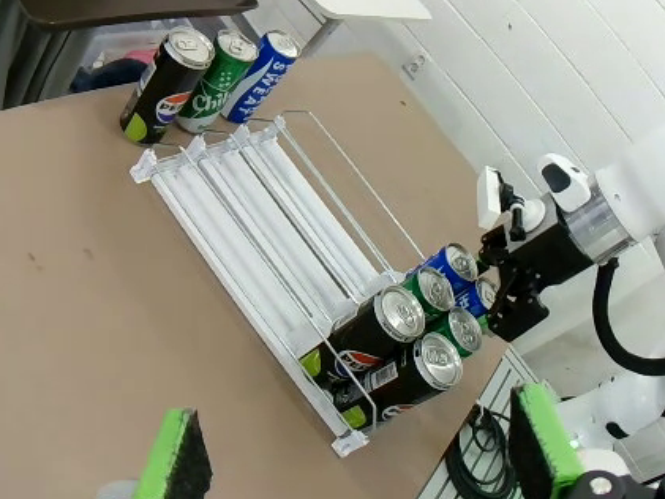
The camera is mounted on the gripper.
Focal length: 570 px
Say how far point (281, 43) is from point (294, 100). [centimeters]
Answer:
19.2 centimeters
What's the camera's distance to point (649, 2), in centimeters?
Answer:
155.2 centimeters
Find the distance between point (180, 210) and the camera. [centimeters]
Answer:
60.2 centimeters
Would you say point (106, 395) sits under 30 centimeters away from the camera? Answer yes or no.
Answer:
no
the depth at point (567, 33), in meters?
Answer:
1.752 meters
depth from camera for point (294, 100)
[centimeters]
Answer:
86.1 centimeters
